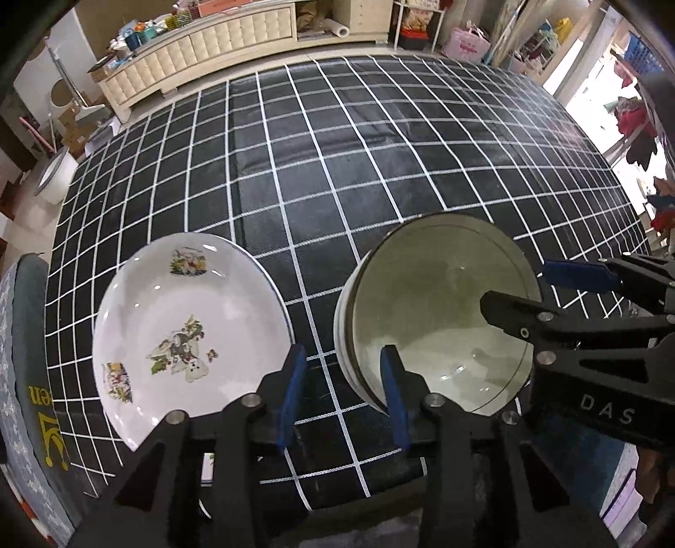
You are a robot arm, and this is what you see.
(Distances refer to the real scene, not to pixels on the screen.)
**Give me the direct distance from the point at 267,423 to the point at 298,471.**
About 0.141 m.

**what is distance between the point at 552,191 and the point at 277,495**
About 0.478 m.

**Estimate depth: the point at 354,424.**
About 0.177 m.

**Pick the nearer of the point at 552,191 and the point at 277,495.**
The point at 277,495.

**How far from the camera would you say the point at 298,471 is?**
About 0.163 m.

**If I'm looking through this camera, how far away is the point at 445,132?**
About 0.272 m.

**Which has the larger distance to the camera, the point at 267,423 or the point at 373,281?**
The point at 373,281.

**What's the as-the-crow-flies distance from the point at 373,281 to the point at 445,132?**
About 0.276 m.

